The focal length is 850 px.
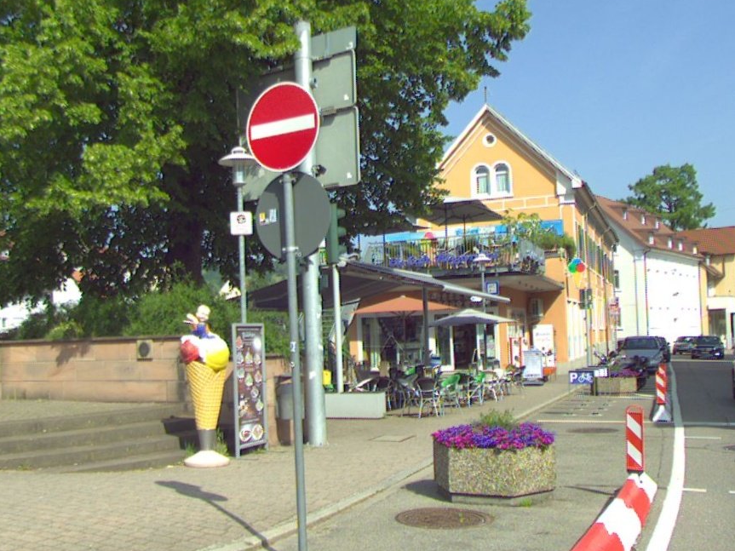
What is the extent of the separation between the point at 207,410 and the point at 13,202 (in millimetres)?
5652

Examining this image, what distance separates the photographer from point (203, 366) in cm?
1028

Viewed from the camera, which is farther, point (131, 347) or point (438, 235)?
point (438, 235)

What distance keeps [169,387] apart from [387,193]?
8994 millimetres

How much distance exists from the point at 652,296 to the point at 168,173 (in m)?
67.8

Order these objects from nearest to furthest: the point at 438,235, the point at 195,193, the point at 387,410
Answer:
the point at 195,193, the point at 387,410, the point at 438,235

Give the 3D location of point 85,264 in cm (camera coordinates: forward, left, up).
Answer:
(1875, 646, 25)

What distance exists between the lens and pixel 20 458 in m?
9.16

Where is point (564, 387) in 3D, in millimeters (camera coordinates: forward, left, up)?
(26445, -5889, -3288)

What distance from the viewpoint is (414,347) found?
3207cm

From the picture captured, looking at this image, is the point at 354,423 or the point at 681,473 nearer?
the point at 681,473

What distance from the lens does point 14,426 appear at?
9.87 metres

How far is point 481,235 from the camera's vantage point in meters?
37.6

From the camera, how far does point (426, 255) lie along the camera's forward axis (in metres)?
30.7

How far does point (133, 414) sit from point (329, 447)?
2761 millimetres

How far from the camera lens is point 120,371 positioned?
1264 cm

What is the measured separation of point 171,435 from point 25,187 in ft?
21.0

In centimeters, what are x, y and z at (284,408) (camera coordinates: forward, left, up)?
(1174, 118, -180)

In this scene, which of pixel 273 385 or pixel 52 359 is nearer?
pixel 273 385

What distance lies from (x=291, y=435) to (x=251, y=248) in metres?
8.65

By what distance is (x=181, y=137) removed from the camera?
1275 centimetres

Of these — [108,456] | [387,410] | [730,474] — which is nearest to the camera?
[730,474]

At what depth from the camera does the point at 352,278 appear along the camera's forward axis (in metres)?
21.4
